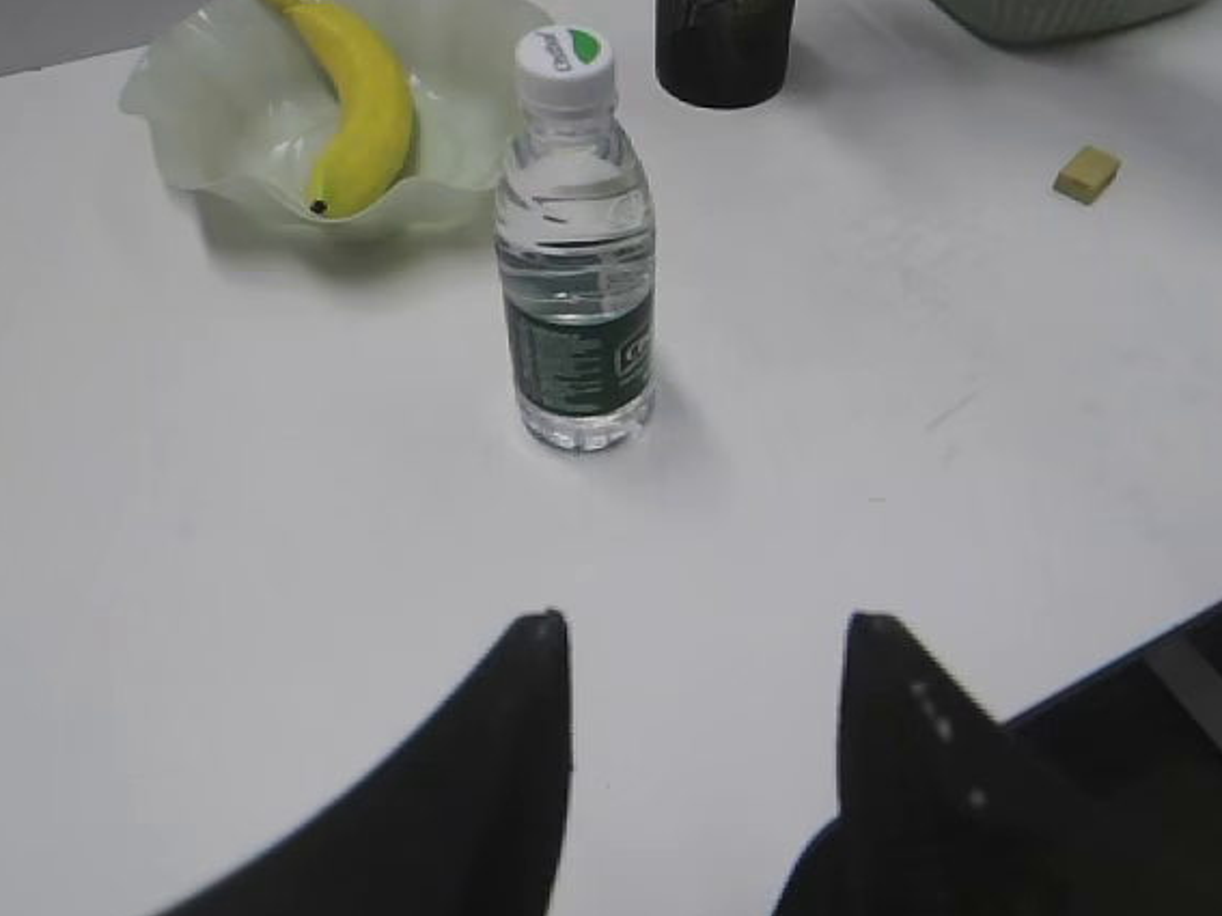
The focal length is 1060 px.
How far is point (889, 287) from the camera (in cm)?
51.4
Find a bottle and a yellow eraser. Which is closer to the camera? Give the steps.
Bottle: pixel (576, 216), depth ≈ 35.5 cm
Yellow eraser: pixel (1093, 169), depth ≈ 55.9 cm
Comparison: 35.5 < 55.9
Answer: bottle
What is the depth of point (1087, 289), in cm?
51.6
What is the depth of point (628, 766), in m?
0.358
